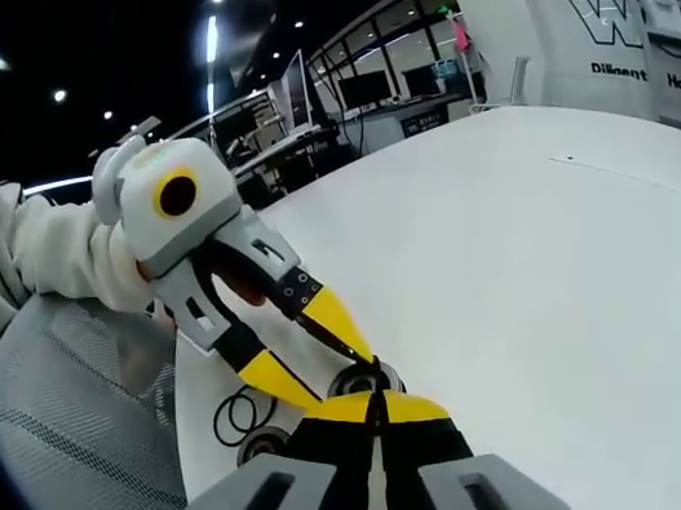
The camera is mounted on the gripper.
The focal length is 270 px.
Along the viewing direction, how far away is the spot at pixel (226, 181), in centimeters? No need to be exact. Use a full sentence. Looking through the camera, the spot at pixel (226, 181) is about 15 cm away.
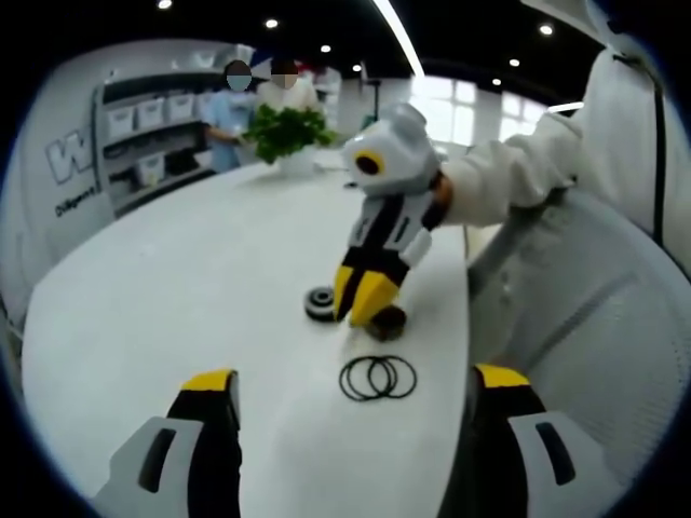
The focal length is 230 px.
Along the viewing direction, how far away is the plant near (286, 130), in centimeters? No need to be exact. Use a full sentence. Looking through the camera, the plant near (286, 130) is about 69 cm away.
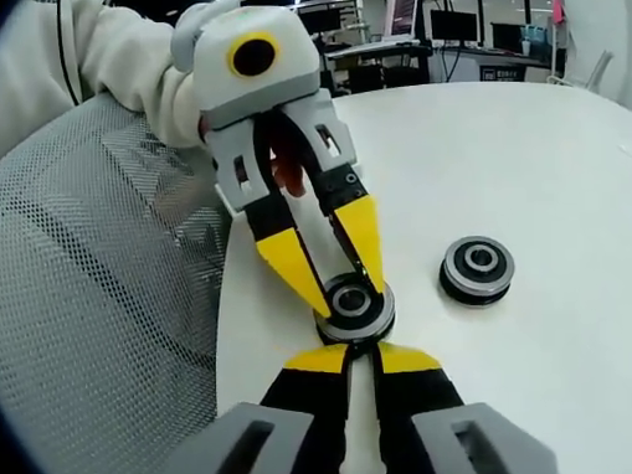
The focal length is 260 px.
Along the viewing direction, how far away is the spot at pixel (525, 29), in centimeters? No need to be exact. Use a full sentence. Looking through the camera, the spot at pixel (525, 29) is about 127 cm away.
